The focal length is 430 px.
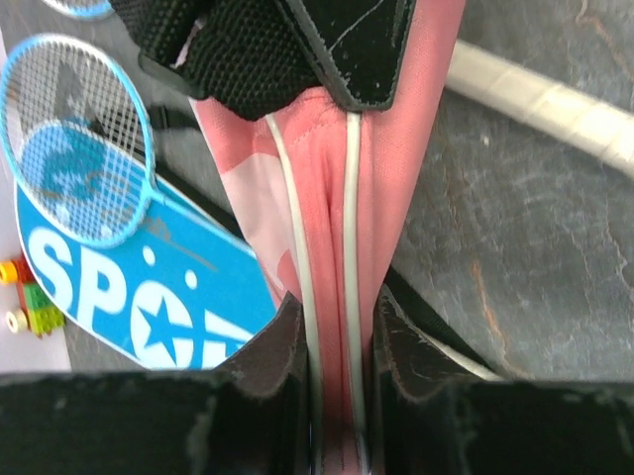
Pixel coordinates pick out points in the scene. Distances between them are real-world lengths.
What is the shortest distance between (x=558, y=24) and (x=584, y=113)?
5.8 cm

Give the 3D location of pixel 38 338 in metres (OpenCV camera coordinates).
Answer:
(-0.375, 0.137, 0.604)

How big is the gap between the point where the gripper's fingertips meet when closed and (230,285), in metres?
0.258

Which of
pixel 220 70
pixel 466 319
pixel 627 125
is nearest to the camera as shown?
pixel 220 70

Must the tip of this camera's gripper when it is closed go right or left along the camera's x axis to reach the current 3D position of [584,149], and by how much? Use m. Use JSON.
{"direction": "right", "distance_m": 0.132}

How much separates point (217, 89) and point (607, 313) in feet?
0.862

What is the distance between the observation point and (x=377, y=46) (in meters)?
0.081

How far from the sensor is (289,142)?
9.3cm

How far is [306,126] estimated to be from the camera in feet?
0.298

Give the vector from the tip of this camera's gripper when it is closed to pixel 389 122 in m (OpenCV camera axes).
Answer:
(0.006, -0.045, -0.055)

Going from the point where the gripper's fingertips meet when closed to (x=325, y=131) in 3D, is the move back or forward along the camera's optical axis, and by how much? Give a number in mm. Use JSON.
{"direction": "back", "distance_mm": 59}

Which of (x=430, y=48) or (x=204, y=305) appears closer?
(x=430, y=48)

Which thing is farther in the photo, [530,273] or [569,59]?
[530,273]

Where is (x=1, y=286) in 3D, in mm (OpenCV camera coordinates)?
(-395, 62, 567)

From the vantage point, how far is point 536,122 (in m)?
0.223

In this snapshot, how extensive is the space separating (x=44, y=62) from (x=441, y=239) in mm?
435

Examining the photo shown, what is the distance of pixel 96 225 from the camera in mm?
457

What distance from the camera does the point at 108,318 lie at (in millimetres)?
498

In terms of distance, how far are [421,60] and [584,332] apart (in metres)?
0.235

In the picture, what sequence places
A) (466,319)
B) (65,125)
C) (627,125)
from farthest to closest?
(65,125) > (466,319) > (627,125)

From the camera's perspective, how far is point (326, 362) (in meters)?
0.096

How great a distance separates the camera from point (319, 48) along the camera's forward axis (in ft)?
0.260

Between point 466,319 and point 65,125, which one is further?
point 65,125

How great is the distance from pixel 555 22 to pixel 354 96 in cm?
21.1

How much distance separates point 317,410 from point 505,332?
0.222 metres

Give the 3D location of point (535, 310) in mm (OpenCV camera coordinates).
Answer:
(141, 47, 265)

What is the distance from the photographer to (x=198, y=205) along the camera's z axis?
15.35 inches
